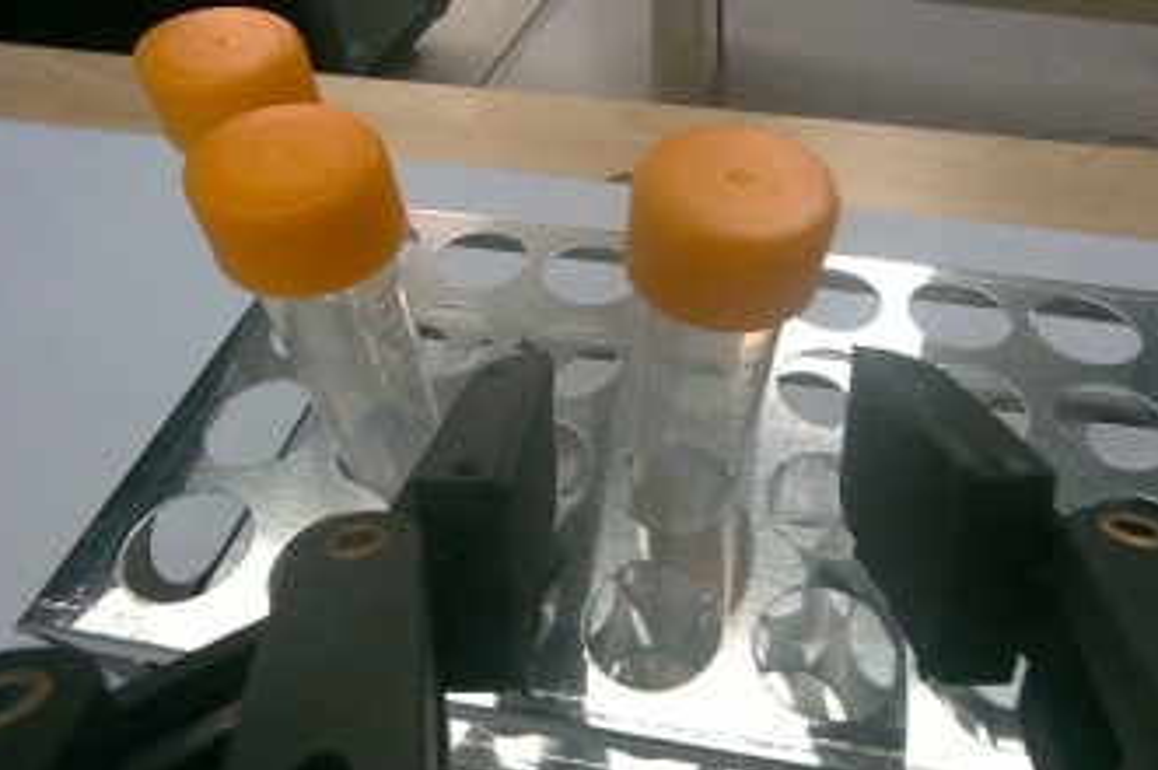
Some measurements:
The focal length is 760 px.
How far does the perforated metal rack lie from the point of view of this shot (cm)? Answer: 9.2
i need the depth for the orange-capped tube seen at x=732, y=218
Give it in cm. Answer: 7.0
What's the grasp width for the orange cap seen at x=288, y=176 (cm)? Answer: 1.9
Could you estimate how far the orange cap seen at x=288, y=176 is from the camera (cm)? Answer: 7.7
